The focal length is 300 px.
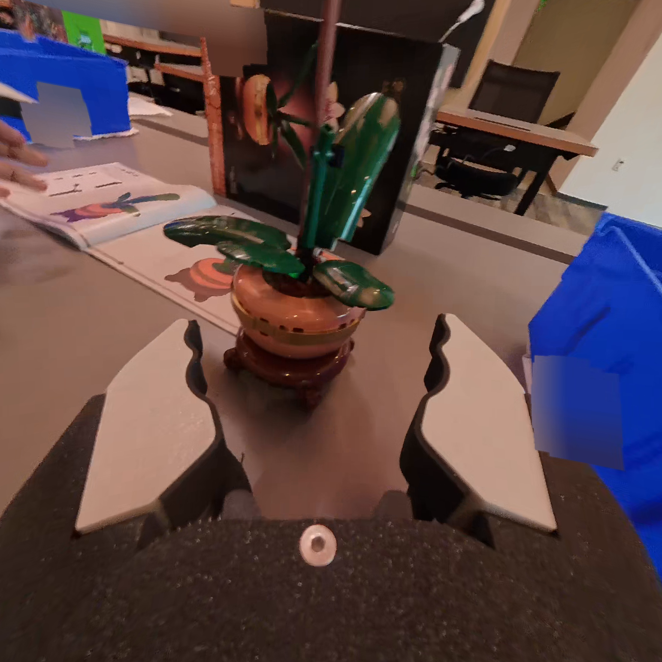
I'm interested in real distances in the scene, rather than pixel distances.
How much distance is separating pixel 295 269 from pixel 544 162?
1826 millimetres

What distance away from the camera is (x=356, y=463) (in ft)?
0.575

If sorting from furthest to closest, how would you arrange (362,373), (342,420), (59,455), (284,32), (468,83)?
(468,83) → (284,32) → (362,373) → (342,420) → (59,455)

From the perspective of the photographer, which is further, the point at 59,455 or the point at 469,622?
the point at 59,455

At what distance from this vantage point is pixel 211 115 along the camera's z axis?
37.0cm

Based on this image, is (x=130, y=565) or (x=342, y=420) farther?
(x=342, y=420)

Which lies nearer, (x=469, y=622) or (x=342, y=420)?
(x=469, y=622)

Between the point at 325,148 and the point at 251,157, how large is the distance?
29.4 centimetres

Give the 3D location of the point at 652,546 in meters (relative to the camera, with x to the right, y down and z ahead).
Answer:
(0.111, 0.075, 0.108)

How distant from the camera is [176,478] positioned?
0.199ft

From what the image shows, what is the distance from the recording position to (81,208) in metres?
0.330

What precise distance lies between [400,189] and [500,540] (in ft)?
1.082

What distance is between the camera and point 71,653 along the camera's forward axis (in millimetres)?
37

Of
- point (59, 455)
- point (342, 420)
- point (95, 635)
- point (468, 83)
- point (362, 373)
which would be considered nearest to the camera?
point (95, 635)

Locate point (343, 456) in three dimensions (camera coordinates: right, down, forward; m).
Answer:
(0.007, 0.075, 0.177)

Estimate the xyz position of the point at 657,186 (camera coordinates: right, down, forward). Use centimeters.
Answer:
(351.2, -154.9, 343.5)

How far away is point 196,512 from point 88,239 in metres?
0.324

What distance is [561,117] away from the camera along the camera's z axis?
5.130 m

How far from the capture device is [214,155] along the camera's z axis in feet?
1.305

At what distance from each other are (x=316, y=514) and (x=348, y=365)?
10.6 cm

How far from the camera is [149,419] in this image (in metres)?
0.073

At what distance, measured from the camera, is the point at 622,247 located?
0.187 m

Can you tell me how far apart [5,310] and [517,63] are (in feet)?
23.773
